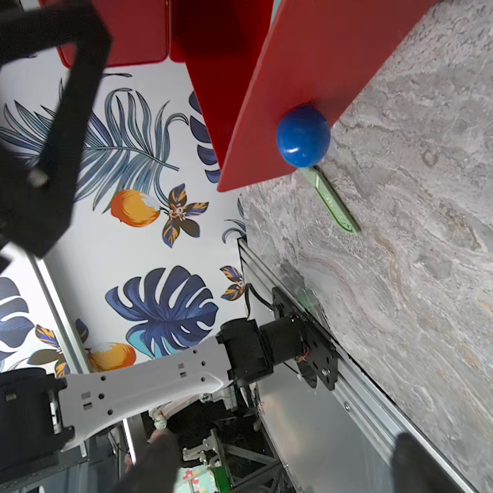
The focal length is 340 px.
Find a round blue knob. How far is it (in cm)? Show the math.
Pixel: (305, 128)
Endpoints: (283, 157), (324, 117)
Span in pixels = √((324 − 283)² + (157 − 117)²) = 57 px
Real span ≈ 3.0 cm
Distance = focal length × real span / span in pixels = 340 × 3.0 / 57 = 17.9 cm
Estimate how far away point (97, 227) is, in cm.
63.5
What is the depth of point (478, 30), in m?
0.195
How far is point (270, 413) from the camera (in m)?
0.904
